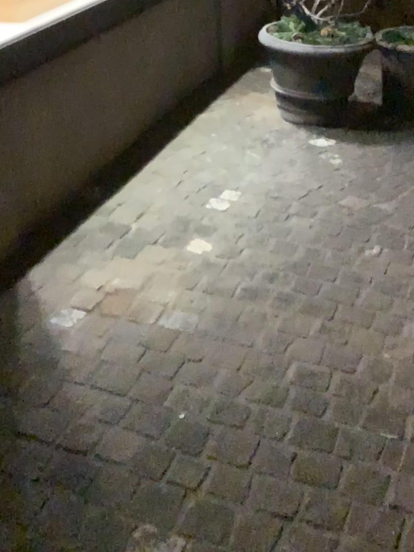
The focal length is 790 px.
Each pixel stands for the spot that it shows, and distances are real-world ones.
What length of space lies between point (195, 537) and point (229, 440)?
30cm

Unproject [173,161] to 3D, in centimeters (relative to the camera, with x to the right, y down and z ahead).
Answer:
(-15, -50, 342)

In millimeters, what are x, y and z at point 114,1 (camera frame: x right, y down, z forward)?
(-381, -1123, 3196)

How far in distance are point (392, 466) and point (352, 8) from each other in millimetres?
2674

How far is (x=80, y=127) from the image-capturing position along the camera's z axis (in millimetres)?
3108

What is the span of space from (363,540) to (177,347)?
782 mm

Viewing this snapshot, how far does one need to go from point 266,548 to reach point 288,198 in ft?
5.57

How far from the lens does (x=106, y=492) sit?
5.82 feet

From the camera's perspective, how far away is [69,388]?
208 centimetres

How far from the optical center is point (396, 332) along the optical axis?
2336 mm

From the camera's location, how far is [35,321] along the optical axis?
234cm

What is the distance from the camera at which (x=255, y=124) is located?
384 cm

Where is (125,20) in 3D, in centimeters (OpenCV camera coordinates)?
(-35, -109, 335)

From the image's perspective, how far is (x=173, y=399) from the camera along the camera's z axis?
2.06 meters

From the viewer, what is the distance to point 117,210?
9.86 feet

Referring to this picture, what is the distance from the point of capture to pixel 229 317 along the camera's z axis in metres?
2.38
